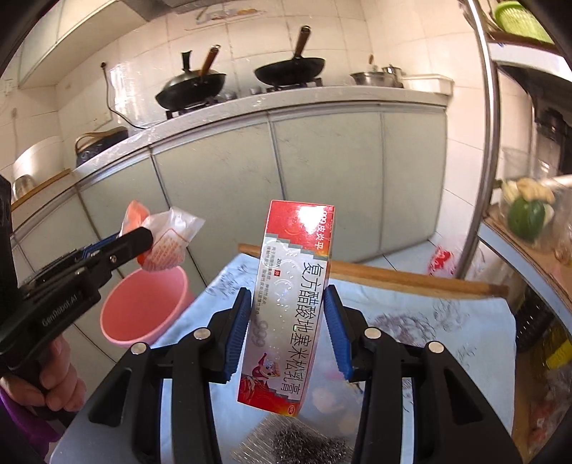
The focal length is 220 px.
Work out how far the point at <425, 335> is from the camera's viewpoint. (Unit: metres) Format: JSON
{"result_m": 0.223}

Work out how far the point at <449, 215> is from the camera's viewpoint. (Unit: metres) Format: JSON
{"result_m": 0.870}

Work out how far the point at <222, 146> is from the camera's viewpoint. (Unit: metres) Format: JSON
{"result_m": 0.626}

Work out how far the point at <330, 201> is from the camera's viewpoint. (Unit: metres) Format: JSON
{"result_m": 0.796}

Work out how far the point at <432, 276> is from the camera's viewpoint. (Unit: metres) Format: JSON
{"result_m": 0.291}

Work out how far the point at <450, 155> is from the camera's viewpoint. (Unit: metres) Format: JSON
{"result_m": 0.752}

